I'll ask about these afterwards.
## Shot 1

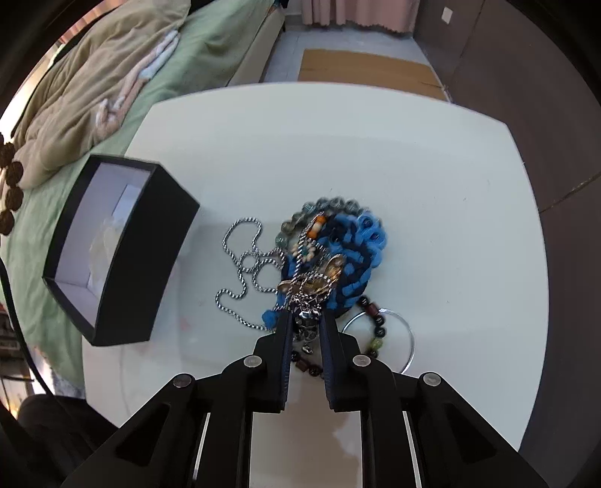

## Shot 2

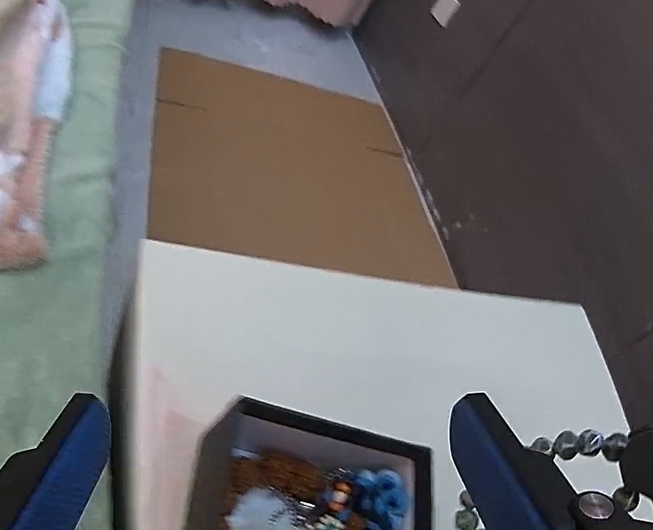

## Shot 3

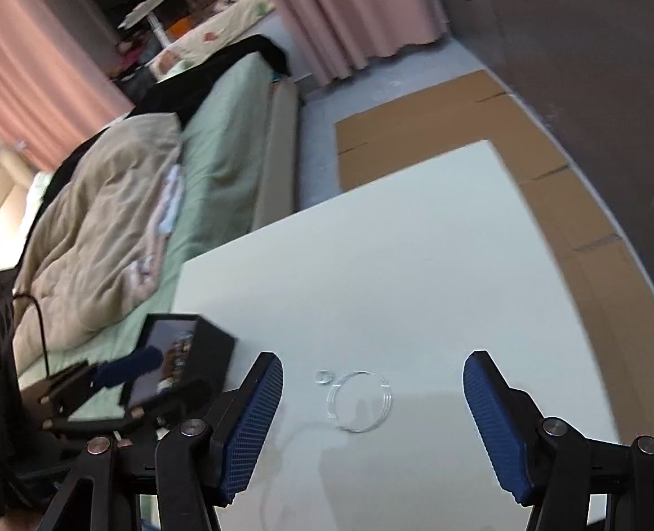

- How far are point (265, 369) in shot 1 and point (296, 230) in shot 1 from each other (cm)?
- Just about 9.4 centimetres.
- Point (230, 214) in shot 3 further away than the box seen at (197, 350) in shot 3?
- yes
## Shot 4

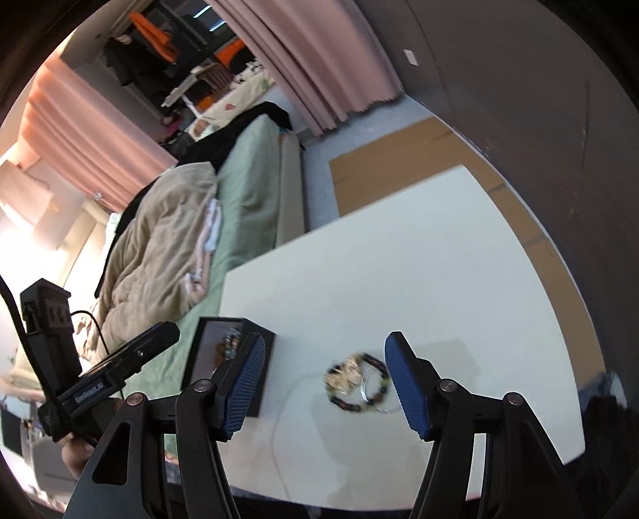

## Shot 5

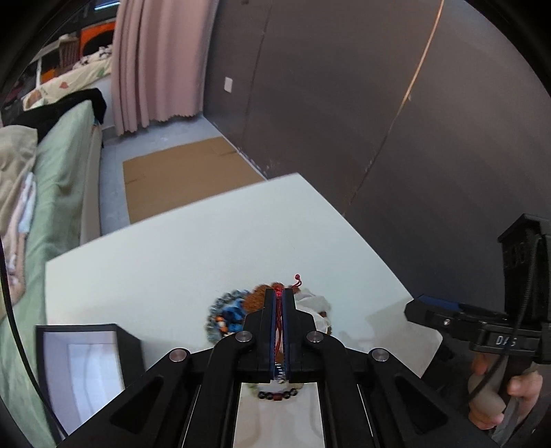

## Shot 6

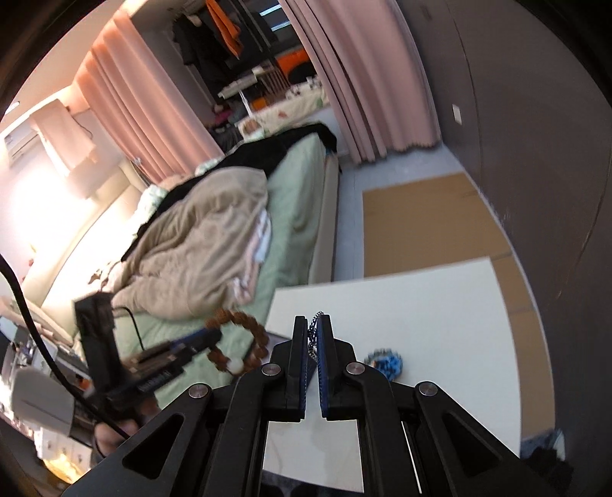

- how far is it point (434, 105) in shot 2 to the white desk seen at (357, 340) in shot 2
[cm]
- Just about 111.8 centimetres.
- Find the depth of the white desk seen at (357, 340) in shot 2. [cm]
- That's 34.4 centimetres.
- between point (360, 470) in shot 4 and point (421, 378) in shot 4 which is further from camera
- Point (360, 470) in shot 4 is more distant.
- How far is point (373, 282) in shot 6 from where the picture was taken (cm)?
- Roughly 42.5 centimetres.
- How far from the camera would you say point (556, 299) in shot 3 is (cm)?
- Approximately 21.3 centimetres.
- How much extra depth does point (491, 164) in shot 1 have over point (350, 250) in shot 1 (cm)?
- Depth difference is 2.1 centimetres.
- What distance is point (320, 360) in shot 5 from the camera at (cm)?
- I'd say 6.8 centimetres.
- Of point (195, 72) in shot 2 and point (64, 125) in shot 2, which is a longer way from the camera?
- I'd go with point (195, 72) in shot 2.
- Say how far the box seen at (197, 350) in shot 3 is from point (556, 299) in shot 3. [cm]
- My estimate is 31.0 centimetres.
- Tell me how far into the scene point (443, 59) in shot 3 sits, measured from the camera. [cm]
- I'd estimate 133.5 centimetres.
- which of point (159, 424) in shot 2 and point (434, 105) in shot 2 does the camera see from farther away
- Point (434, 105) in shot 2 is deeper.
